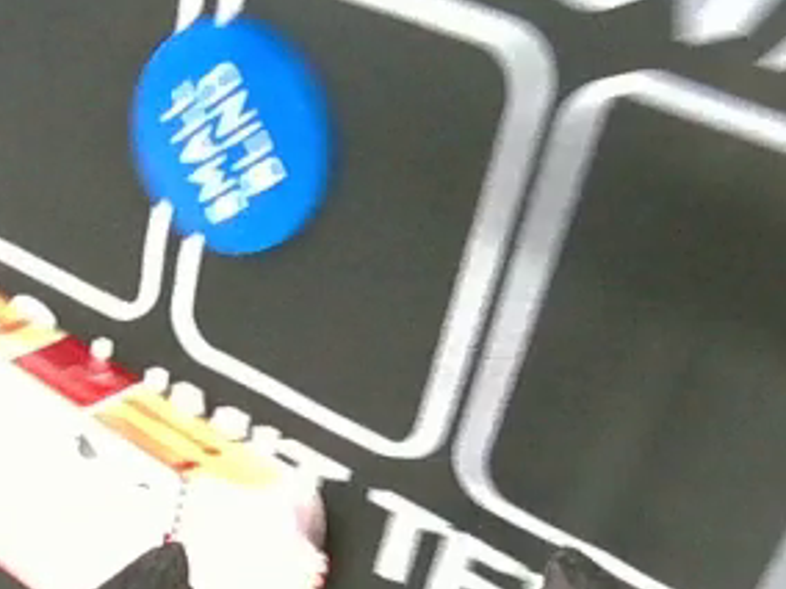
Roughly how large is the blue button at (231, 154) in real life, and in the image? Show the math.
Real span ≈ 4.9 cm
Endpoints: (231, 20), (231, 253)
Apparent span = 253 - 20 = 233 px
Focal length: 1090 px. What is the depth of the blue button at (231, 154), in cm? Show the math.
Distance from the camera = focal length · real span / apparent span = 1090 · 4.9 / 233 = 22.9 cm
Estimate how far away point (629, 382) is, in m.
0.209
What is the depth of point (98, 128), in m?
0.253
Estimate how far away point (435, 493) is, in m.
0.242
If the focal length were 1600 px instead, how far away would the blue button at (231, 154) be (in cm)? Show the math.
Distance from the camera = focal length · real span / apparent span = 1600 · 4.9 / 233 = 33.6 cm
